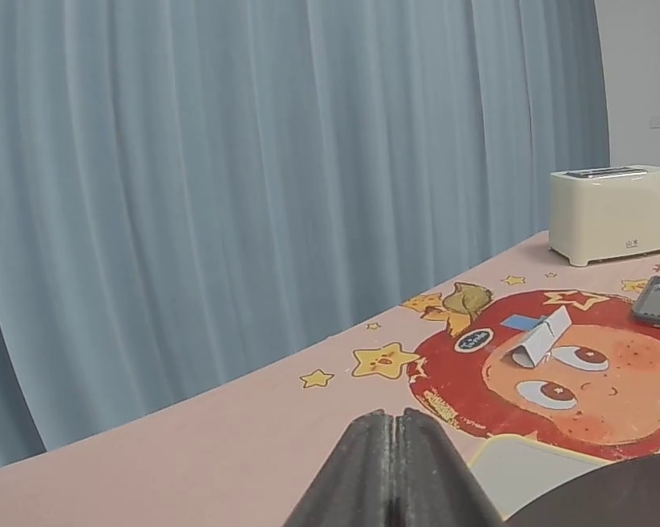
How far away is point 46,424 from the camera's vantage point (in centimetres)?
74.4

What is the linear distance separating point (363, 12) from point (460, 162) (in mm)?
654

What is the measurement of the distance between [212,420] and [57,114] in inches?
26.27

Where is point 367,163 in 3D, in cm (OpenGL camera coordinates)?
(10.9, 29.1, -120.2)

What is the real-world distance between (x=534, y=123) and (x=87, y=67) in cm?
180.0

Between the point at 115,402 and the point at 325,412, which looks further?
the point at 115,402

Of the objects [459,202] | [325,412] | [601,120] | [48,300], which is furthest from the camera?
[601,120]

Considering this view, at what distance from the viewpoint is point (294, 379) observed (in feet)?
1.564

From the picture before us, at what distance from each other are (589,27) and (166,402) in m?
2.950

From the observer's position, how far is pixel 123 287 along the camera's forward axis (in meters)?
0.860

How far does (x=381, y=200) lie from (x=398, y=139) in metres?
0.219

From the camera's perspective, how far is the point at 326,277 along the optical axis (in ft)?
3.767

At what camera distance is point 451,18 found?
133.0cm

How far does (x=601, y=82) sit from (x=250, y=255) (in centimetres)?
261.4

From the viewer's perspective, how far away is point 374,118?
1.167m

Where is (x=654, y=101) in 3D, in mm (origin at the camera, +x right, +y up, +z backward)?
(2105, 1009, -2104)

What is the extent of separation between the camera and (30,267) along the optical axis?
2.376 feet

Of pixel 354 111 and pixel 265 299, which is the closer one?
pixel 265 299

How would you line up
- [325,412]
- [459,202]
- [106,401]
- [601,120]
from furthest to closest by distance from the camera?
[601,120]
[459,202]
[106,401]
[325,412]

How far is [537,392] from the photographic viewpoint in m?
0.379

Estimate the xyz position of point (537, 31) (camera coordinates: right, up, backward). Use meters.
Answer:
(1.009, 1.126, -1.699)

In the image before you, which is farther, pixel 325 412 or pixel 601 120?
pixel 601 120

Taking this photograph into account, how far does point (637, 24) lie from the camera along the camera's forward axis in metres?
1.995
